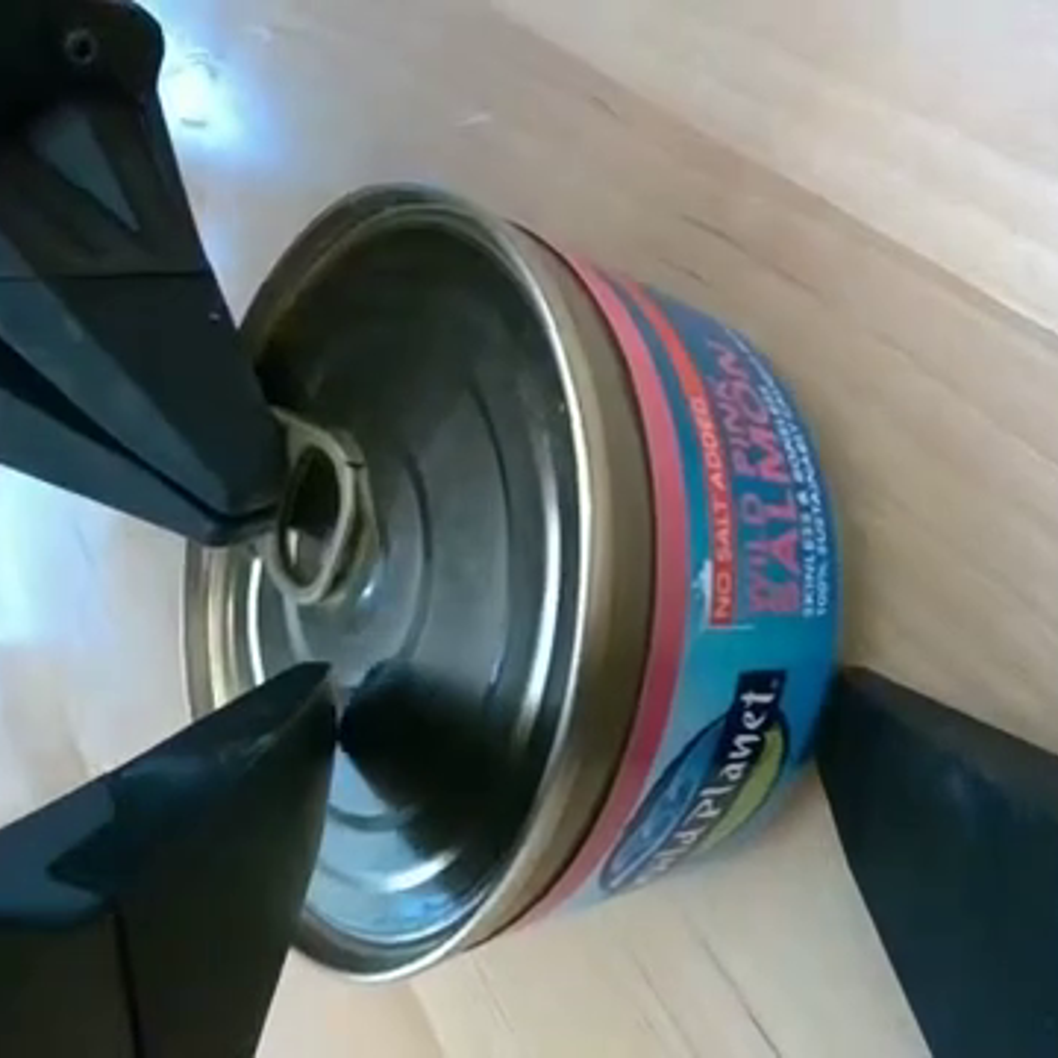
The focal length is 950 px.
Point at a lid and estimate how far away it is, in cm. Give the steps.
Position in the image: (427, 342)
Endpoints: (330, 965), (509, 228)
Span in pixels = sqrt((509 - 330)^2 + (965 - 228)^2) = 758 px
Physical span: about 7.8 cm
Distance = focal length * physical span / span in pixels = 950 * 7.8 / 758 = 9.8 cm
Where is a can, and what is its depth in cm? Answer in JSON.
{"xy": [571, 636], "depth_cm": 8.2}
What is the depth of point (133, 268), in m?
0.115
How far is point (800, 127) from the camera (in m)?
0.112
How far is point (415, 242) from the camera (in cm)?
10.3
